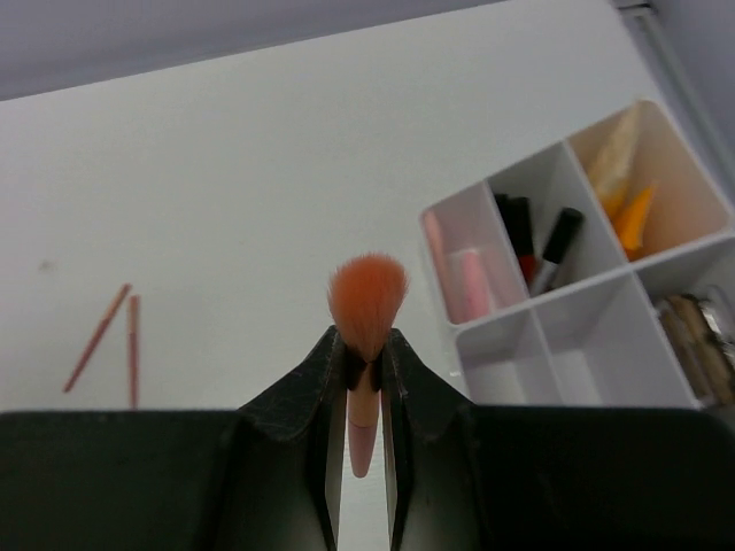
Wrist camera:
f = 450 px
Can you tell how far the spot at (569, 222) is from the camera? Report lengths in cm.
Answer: ~27.5 centimetres
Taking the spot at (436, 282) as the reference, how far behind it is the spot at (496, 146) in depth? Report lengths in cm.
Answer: ~12.4 centimetres
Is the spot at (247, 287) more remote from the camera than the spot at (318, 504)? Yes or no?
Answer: Yes
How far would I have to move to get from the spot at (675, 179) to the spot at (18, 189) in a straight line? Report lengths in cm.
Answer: ~60.8 centimetres
